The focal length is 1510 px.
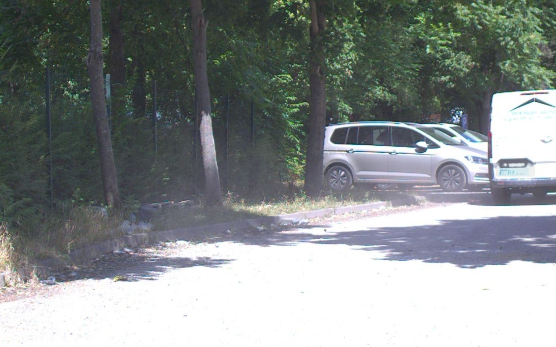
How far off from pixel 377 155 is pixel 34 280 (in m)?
21.5

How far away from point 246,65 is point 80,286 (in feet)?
70.0

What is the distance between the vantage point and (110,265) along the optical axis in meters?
16.0

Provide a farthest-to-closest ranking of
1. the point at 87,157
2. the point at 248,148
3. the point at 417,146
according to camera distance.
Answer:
the point at 417,146, the point at 248,148, the point at 87,157

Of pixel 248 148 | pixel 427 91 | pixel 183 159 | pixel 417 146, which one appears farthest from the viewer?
pixel 427 91

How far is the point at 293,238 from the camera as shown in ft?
63.6

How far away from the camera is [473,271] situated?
1511 centimetres

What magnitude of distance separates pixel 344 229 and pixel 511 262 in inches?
202

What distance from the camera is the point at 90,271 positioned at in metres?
15.4

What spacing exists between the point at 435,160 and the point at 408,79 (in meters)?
5.18

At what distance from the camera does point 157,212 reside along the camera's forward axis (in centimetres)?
2051

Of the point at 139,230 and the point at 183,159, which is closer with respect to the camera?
the point at 139,230

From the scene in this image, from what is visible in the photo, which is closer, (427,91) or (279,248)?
(279,248)

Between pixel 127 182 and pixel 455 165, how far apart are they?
54.4 feet

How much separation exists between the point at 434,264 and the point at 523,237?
142 inches

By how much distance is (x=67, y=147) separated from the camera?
61.4ft

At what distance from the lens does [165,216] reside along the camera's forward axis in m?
20.5

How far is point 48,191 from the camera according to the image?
18.0m

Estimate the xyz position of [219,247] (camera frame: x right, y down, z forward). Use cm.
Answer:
(-70, 88, 1798)

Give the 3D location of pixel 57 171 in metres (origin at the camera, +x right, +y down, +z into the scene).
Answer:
(-2.70, -0.02, 18.49)

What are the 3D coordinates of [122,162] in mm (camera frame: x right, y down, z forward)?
(-1957, -133, 18984)

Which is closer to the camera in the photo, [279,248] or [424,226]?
[279,248]

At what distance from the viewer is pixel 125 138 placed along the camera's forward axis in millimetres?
21437
